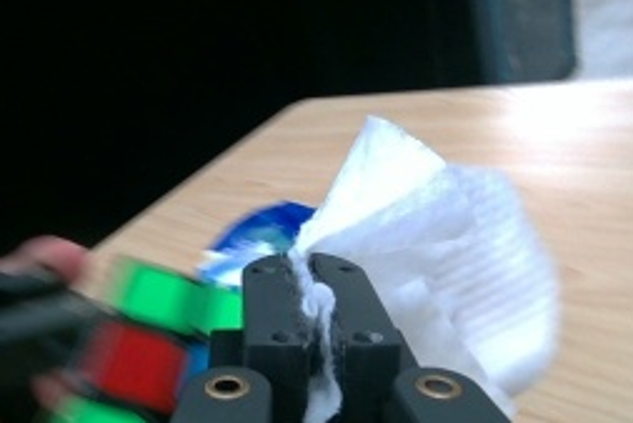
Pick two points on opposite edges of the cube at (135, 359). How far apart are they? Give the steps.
Actual size ≈ 1.6 cm
Edge pixels: (123, 398), (146, 329)
Size in pixels = √((146 − 123)² + (398 − 329)²) = 73 px
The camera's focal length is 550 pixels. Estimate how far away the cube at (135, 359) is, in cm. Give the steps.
Depth = focal length × actual size / size in pixels = 550 × 1.6 / 73 = 12.1 cm
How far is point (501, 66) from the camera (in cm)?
147.5
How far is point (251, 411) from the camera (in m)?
0.065
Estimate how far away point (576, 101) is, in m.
0.434
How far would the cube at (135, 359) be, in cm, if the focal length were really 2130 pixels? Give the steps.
Depth = focal length × actual size / size in pixels = 2130 × 1.6 / 73 = 46.7 cm
